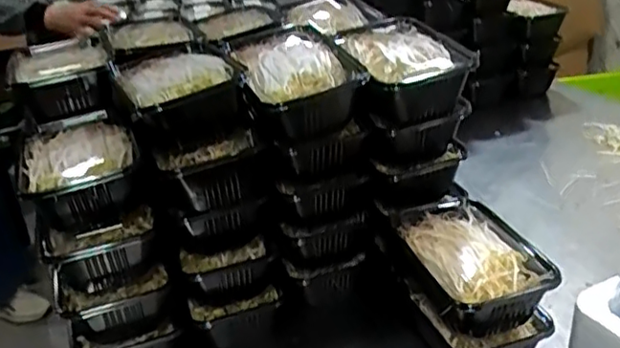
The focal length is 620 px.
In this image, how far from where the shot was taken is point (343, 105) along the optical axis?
643 millimetres

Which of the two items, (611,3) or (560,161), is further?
(611,3)

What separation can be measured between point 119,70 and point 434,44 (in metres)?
0.360

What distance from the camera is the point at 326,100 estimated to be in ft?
2.074

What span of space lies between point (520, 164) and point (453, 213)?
0.412m

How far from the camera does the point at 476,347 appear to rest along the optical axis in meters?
0.629

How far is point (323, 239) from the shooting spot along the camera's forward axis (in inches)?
28.72

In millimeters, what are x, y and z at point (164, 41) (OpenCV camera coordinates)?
(-172, -156, 730)

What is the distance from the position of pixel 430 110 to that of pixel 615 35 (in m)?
2.001

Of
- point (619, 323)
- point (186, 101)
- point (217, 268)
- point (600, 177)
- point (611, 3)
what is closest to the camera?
point (619, 323)

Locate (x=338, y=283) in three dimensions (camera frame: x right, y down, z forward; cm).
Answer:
(3.5, 13.4, 76.0)

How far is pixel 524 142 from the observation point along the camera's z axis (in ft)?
3.773

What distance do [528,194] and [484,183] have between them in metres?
0.075

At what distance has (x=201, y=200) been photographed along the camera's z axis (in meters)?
0.630

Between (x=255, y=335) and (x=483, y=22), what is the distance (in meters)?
0.803

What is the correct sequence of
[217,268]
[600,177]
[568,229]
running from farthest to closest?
[600,177], [568,229], [217,268]

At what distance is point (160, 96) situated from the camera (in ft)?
1.958

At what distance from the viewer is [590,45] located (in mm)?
2409

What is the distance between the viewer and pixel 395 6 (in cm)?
111.2

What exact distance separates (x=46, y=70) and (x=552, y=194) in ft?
2.475

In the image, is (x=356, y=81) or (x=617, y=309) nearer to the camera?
(x=617, y=309)

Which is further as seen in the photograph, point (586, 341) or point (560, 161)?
point (560, 161)

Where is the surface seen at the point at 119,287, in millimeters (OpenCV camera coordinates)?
(-199, 118, 645)
